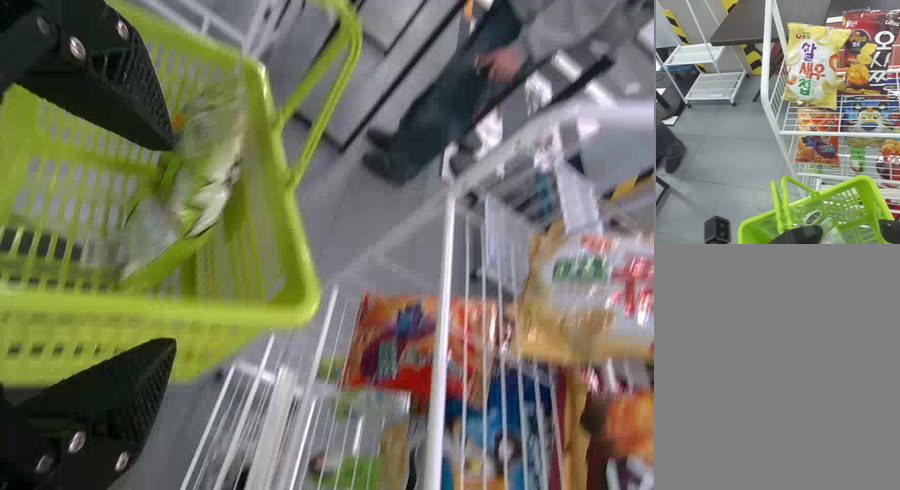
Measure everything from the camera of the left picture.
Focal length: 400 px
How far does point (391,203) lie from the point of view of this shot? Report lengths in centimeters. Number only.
195.8
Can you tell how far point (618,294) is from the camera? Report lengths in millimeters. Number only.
387
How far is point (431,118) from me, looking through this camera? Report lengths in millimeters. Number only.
1730
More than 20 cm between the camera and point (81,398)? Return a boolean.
false
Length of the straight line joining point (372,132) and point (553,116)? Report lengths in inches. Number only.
69.2
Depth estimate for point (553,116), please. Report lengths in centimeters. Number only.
36.8
